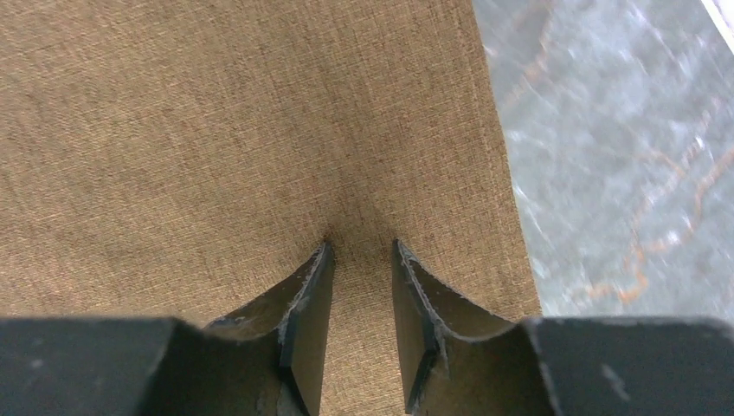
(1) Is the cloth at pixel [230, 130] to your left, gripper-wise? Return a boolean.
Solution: true
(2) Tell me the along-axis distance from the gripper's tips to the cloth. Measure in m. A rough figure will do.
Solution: It's 0.03 meters.
